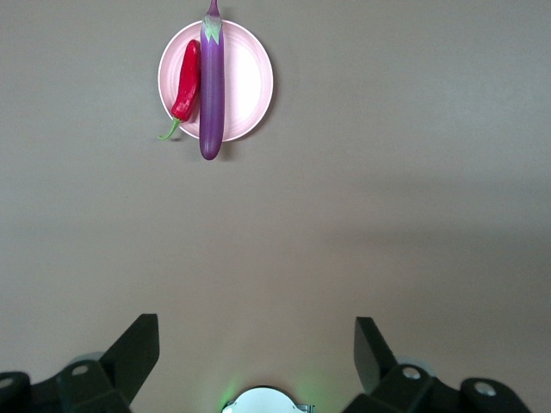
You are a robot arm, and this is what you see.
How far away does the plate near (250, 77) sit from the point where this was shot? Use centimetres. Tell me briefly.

57.4 centimeters from the camera.

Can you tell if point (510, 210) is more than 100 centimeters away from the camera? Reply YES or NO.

NO

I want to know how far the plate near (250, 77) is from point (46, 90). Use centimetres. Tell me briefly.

Best guess: 38.1 centimeters.

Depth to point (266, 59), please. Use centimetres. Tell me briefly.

Looks like 55.3 centimeters.

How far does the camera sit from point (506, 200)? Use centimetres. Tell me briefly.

Estimated at 59.5 centimeters.

